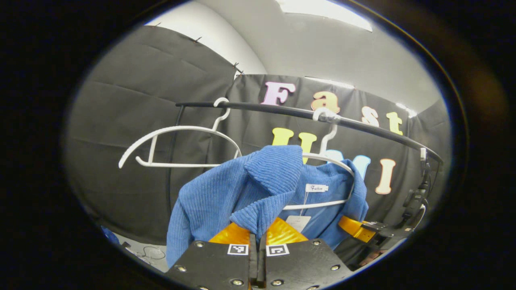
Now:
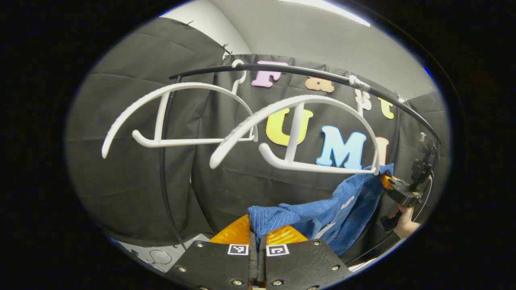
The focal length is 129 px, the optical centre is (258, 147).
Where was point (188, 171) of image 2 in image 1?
hidden
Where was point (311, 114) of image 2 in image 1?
[315, 138]
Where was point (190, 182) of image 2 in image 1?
hidden
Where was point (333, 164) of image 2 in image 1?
hidden
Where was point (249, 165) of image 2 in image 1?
hidden
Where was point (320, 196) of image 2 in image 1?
hidden
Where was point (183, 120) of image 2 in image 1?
[194, 138]
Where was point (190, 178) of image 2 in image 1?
hidden
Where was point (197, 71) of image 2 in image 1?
[189, 104]
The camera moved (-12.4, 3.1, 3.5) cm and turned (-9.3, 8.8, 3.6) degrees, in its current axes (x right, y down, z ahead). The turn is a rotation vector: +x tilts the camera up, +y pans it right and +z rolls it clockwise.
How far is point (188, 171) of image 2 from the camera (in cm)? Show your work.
In image 1: hidden, so can't triangulate
Depth ≈ 93.1 cm
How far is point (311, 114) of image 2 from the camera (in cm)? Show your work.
In image 1: (315, 138)
Lens distortion: too large to triangulate
Depth ≈ 84.9 cm
